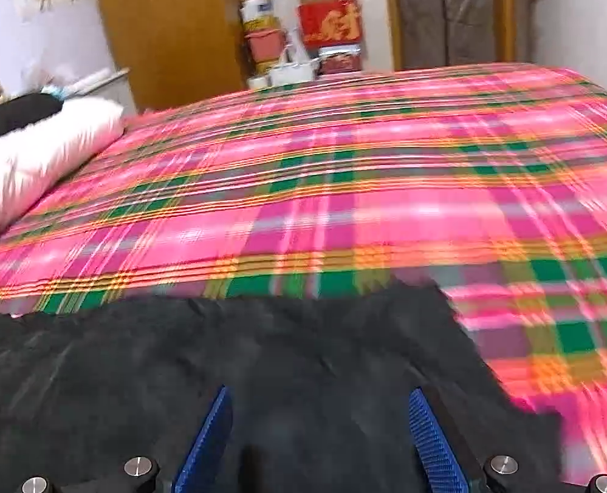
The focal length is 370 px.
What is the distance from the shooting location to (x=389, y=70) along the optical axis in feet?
7.88

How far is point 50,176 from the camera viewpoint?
0.77 m

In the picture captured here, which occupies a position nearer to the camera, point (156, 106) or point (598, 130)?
point (598, 130)

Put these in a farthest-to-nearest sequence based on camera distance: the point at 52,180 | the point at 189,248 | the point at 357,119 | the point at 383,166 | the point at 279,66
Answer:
1. the point at 279,66
2. the point at 52,180
3. the point at 357,119
4. the point at 383,166
5. the point at 189,248

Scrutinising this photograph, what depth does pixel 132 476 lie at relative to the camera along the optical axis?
64mm

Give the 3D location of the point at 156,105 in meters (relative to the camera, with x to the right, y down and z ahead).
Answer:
(-0.960, -0.948, 2.203)

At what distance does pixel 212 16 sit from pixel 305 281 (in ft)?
7.02

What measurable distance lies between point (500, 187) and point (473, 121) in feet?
0.78

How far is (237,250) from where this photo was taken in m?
0.39

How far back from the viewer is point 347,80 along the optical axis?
965 mm

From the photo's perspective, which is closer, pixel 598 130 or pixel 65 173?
pixel 598 130

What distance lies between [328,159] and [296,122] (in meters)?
0.22

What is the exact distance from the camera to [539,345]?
0.23 metres

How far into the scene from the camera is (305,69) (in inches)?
84.93

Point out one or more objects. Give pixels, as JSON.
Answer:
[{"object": "garment", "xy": [200, 377]}]

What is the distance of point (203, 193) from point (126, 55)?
2114 millimetres

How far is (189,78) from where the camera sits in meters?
2.10

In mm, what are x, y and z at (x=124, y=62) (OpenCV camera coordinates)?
(-1152, -1230, 2018)
